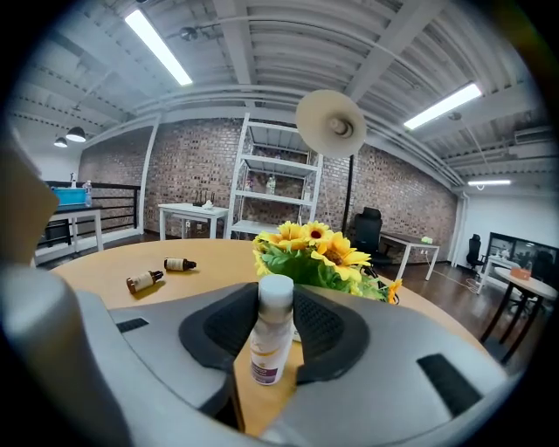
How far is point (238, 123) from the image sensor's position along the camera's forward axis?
1.99 m

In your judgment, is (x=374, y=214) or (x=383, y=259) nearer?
(x=383, y=259)

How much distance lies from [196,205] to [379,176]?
322.7 cm

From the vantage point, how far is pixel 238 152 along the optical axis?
1404mm

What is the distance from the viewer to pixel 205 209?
145.3 centimetres

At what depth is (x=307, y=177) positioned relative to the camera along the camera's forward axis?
2.03 metres

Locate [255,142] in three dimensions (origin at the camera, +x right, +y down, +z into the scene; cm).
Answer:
(-33.1, -121.8, 196.0)

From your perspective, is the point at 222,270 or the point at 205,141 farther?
the point at 205,141

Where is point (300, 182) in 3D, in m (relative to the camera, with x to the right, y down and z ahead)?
(0.410, -0.585, 2.100)

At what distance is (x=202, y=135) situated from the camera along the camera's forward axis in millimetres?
1997

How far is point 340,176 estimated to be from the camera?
211.4 centimetres

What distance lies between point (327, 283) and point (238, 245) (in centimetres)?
46.5

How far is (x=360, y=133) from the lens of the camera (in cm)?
20.0

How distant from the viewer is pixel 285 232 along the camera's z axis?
21.3 cm

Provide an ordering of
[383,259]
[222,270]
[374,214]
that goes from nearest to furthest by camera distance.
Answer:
[222,270] < [383,259] < [374,214]

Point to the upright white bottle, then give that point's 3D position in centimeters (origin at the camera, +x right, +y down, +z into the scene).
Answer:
[268, 337], at (-0.7, 11.4, 9.9)

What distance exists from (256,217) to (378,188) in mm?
2378

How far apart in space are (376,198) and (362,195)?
0.32m
